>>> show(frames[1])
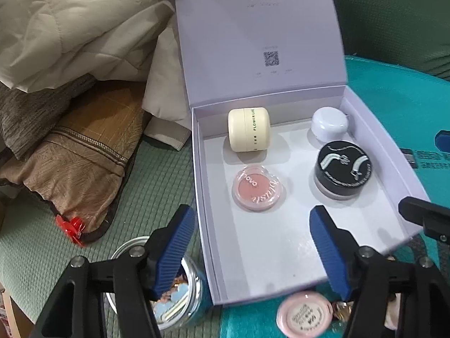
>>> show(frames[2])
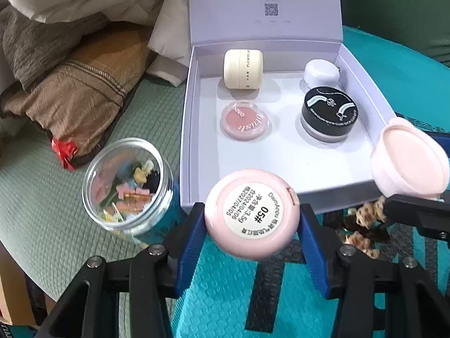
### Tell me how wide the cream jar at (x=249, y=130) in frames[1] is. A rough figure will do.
5 cm

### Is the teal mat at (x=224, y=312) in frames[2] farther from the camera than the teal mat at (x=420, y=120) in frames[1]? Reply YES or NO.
NO

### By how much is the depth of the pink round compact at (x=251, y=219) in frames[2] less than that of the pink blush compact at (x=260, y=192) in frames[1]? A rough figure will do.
13 cm

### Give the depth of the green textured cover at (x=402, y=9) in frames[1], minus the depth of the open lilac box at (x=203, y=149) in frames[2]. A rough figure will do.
13 cm

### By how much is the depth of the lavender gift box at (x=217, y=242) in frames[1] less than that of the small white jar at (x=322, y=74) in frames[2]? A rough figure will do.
6 cm

